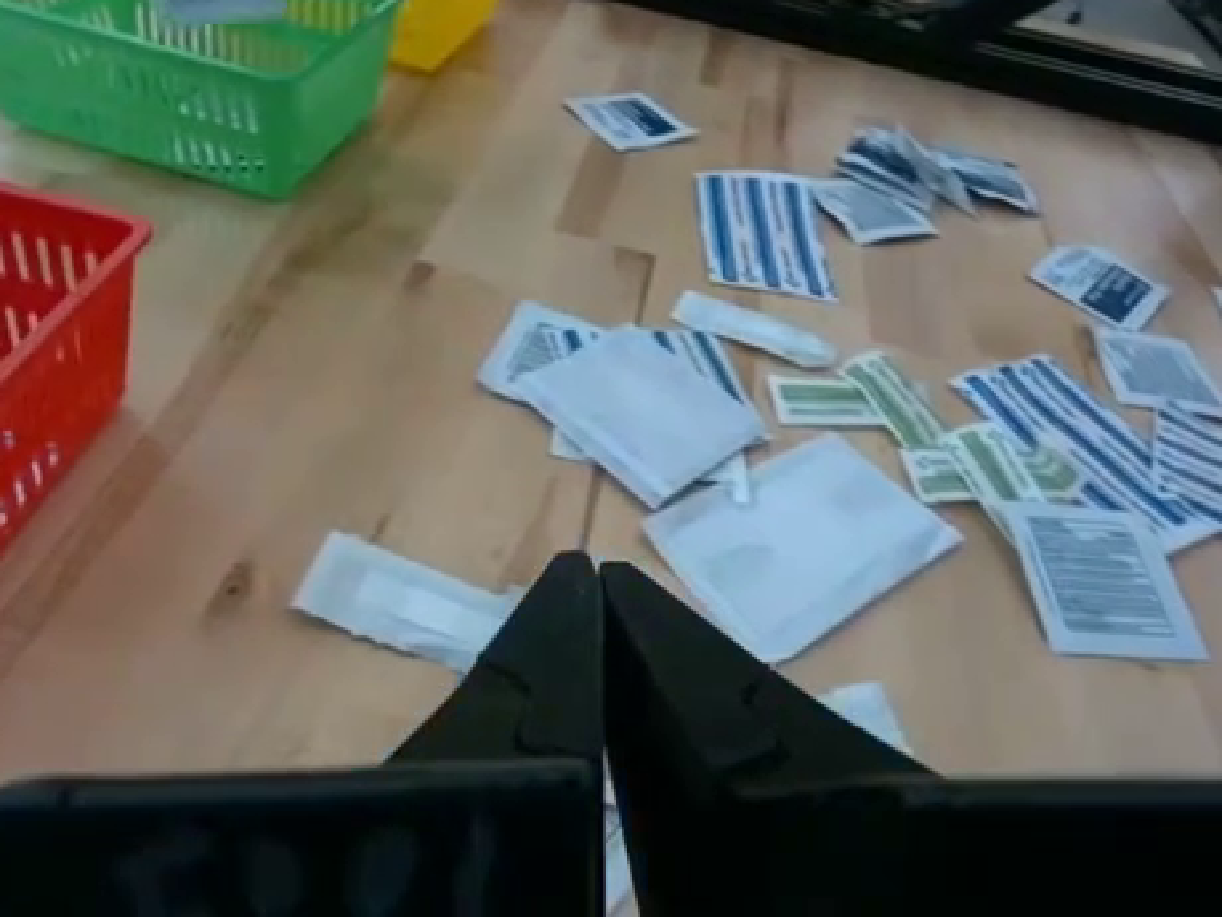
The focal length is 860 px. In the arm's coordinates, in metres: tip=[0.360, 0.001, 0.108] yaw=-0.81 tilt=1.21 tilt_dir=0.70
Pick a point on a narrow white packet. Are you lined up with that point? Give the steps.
Narrow white packet: pixel (699, 314)
Spot straight below the gripper: (496, 901)
Offset right in the picture: about 0.067 m
Offset up in the picture: about 0.207 m
Picture right, in the arm's axes = (cos(yaw), sin(yaw)) = (cos(-0.81), sin(-0.81)) = (0.689, -0.724)
Picture up, in the arm's axes = (-sin(yaw), cos(yaw)) = (0.724, 0.689)
Move = offset right * picture right + offset up * picture up = 0.067 * (0.689, -0.724) + 0.207 * (0.724, 0.689) = (0.196, 0.094) m
New position = tip + move = (0.360, 0.001) + (0.196, 0.094) = (0.556, 0.095) m
Length of the move = sqrt(0.196^2 + 0.094^2) = 0.217 m
Lined up (within 0.02 m)? 0.217 >= 0.02, so no
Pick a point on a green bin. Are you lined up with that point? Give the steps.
Green bin: pixel (229, 104)
Spot straight below the gripper: (496, 901)
Offset right in the picture: about -0.113 m
Offset up in the picture: about 0.242 m
Picture right, in the arm's axes = (cos(yaw), sin(yaw)) = (cos(-0.81), sin(-0.81)) = (0.689, -0.724)
Picture up, in the arm's axes = (-sin(yaw), cos(yaw)) = (0.724, 0.689)
Move = offset right * picture right + offset up * picture up = -0.113 * (0.689, -0.724) + 0.242 * (0.724, 0.689) = (0.097, 0.249) m
New position = tip + move = (0.360, 0.001) + (0.097, 0.249) = (0.457, 0.250) m
Length of the move = sqrt(0.097^2 + 0.249^2) = 0.267 m
Lined up (within 0.02 m)? 0.267 >= 0.02, so no
